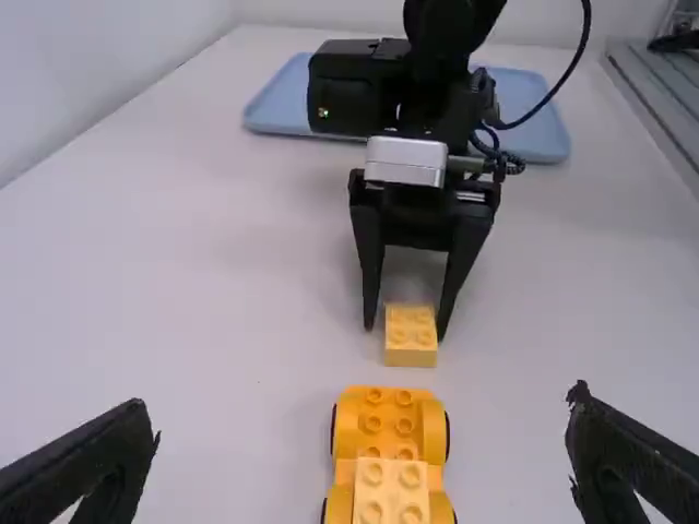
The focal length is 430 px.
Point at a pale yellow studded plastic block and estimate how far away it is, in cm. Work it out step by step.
Position in the image: (411, 330)
Endpoints: (410, 366), (412, 306)
Size in pixels = sqrt((412 - 410)^2 + (366 - 306)^2) = 60 px
Actual size ≈ 4.0 cm
Distance = focal length * actual size / size in pixels = 430 * 4.0 / 60 = 28.7 cm
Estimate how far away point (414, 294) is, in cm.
32.1
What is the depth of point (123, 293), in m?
0.314
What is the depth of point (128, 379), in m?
0.261
